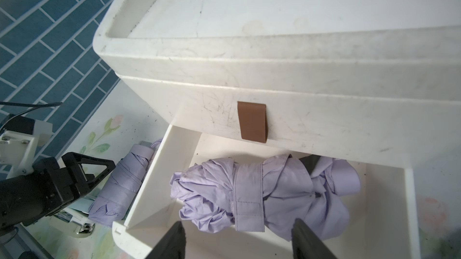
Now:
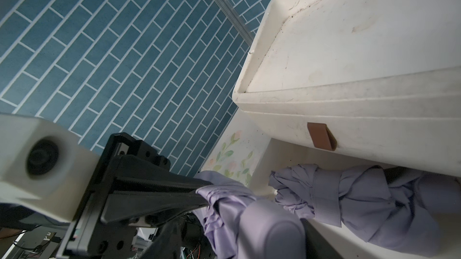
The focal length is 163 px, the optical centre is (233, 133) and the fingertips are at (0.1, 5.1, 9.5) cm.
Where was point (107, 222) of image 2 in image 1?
out of view
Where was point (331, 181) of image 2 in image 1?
[252, 178]
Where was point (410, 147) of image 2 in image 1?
[349, 137]
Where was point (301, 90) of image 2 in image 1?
[239, 40]
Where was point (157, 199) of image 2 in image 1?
out of view
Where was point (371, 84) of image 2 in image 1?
[359, 39]
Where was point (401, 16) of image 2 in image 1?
out of view
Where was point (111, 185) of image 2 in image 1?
out of view
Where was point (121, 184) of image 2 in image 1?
out of view
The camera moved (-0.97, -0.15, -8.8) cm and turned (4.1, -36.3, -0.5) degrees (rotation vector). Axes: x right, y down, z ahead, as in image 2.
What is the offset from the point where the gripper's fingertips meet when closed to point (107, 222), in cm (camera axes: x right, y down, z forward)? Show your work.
Same point in image 1: out of view, so can't triangulate
Estimated depth ≈ 11.1 cm
Right of the camera ≈ -8.6 cm
Down from the camera ≈ 5.6 cm
Offset = (right, down, depth) - fingertips = (-8.6, 5.6, 11.1) - (0.1, 5.1, 9.5) = (-8.7, 0.5, 1.6) cm
If I closed now, would that point be between the fingertips? no
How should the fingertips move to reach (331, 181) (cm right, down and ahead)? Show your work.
Same point in image 1: (252, 178)
Lens distortion: small
Without the rotation = (252, 178) rotated by (-4.1, 36.3, 0.5) degrees = (387, 211)
Disparity in x = 387 - 331 = 56 px
Pixels from centre = 387 - 233 = 154 px
Depth = (focal length * move right - pixels from centre * move ahead) / disparity = (163 * (-0.97) - 154 * (-8.8)) / 56 = (-158.11 - (-1355.2)) / 56 = 1197.09 / 56 = 21.4 cm
Right of the camera ≈ 12.8 cm
Down from the camera ≈ 5.8 cm
Offset = (right, down, depth) - fingertips = (12.8, 5.8, 21.4) - (0.1, 5.1, 9.5) = (12.7, 0.7, 11.9) cm
If I closed now, would that point be between the fingertips? no
